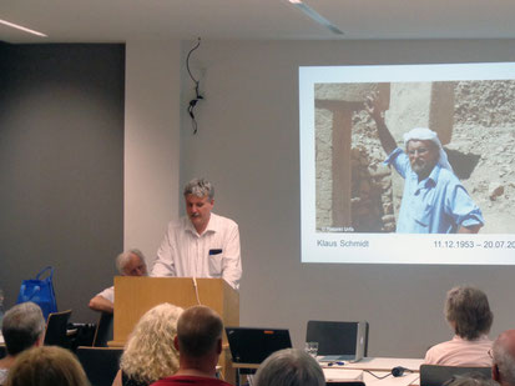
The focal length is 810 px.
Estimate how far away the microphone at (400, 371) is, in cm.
472.1
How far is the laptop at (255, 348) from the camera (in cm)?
438.3
